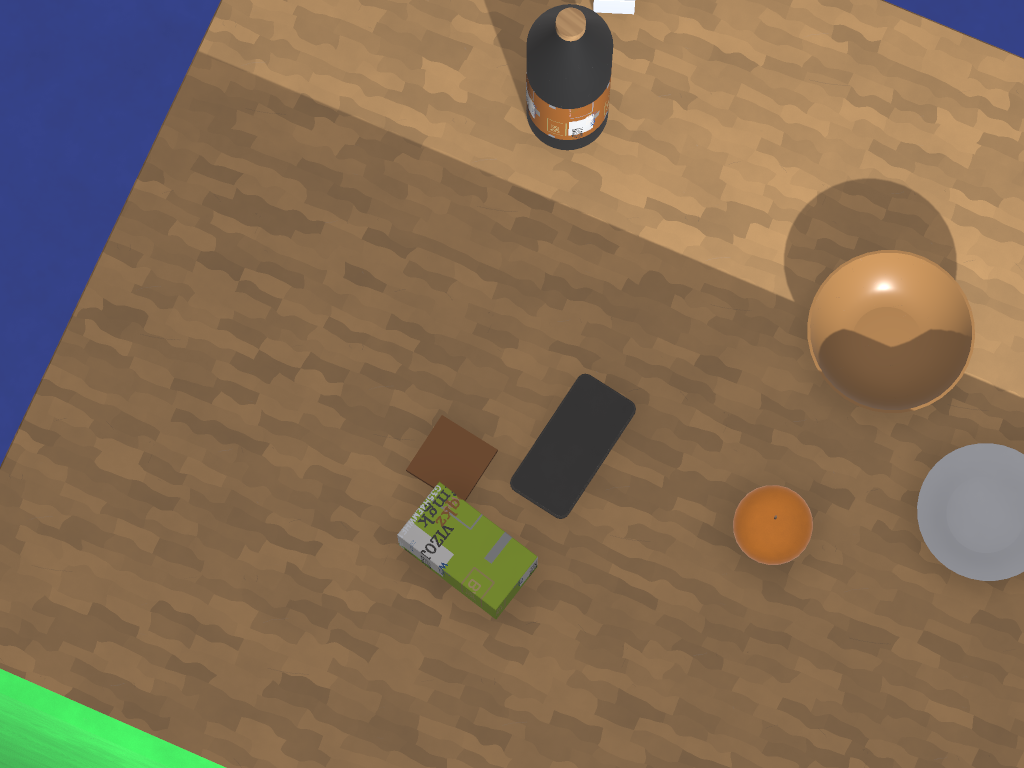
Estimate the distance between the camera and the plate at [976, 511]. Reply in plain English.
The distance from the camera to the plate at [976, 511] is 13.4 ft.
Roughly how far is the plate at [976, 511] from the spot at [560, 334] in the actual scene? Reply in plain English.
The spot at [560, 334] lies at a distance from the plate at [976, 511] of about 1.6 ft.
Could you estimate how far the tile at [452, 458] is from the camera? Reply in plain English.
Seen from the camera, the tile at [452, 458] lies at a depth of 13.4 ft.
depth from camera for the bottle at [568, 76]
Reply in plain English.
The distance between the lens and the bottle at [568, 76] is 12.9 ft.
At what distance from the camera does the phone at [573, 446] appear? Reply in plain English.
The phone at [573, 446] appears at a camera distance of 13.4 ft.
